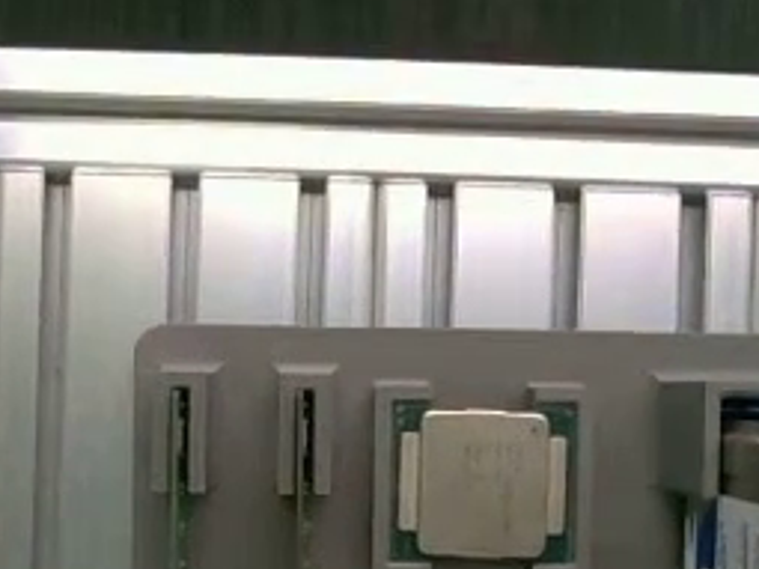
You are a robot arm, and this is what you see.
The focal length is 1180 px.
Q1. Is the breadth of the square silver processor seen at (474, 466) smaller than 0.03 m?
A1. No

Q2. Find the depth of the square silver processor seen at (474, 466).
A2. 34.5 cm

